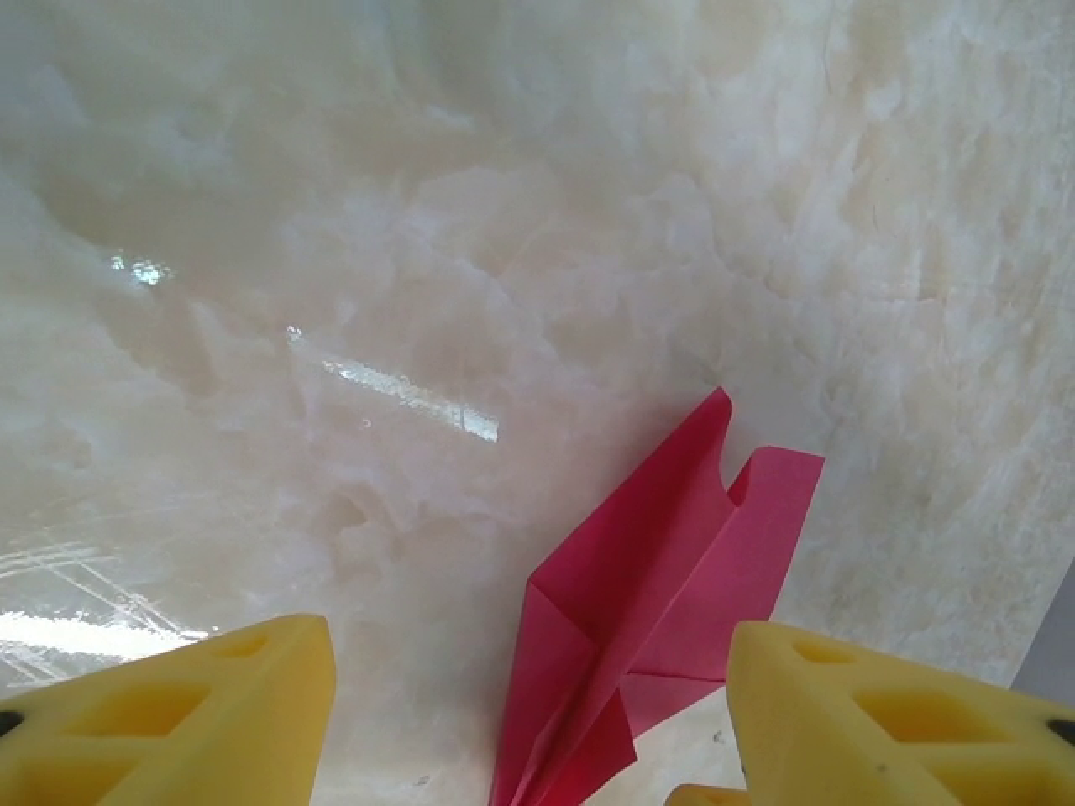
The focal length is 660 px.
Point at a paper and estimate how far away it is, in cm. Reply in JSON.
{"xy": [632, 608], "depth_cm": 25.0}
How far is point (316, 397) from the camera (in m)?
0.170
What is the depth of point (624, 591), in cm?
25.1
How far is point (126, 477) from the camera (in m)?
0.150
